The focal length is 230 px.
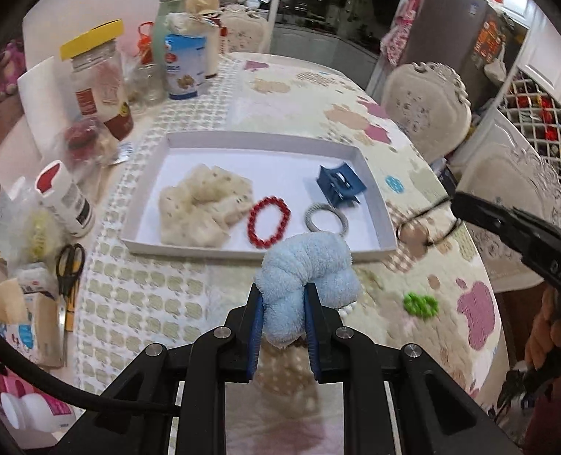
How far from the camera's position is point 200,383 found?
0.053 m

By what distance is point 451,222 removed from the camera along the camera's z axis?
0.361 m

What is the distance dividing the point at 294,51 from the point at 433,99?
8.992 ft

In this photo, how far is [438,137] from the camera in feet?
2.182

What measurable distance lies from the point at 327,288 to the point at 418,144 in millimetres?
925

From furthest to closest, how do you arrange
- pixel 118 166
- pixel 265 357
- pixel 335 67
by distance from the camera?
pixel 335 67 > pixel 118 166 > pixel 265 357

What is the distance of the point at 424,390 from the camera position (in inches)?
1.72

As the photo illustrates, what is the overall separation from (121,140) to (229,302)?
395 millimetres

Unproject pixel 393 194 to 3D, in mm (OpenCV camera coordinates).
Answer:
(201, -60, 366)

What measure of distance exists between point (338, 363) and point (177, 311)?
200 mm

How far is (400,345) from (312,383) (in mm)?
119

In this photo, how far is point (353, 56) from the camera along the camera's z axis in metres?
2.126

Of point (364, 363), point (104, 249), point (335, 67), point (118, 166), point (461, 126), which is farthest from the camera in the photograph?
point (335, 67)

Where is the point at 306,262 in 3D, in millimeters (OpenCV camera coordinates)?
(14, 18, 115)

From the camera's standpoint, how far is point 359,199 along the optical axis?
339 millimetres

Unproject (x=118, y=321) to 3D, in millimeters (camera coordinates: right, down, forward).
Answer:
(-181, 103, 188)

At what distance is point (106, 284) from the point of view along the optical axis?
20.5cm

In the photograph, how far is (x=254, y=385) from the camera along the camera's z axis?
18.3 centimetres

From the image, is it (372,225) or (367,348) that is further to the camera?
(372,225)

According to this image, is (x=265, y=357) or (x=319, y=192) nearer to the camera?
(x=265, y=357)

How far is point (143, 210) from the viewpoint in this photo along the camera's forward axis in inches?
10.50

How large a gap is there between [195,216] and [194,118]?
28.3 centimetres

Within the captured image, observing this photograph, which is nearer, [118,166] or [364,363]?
[364,363]
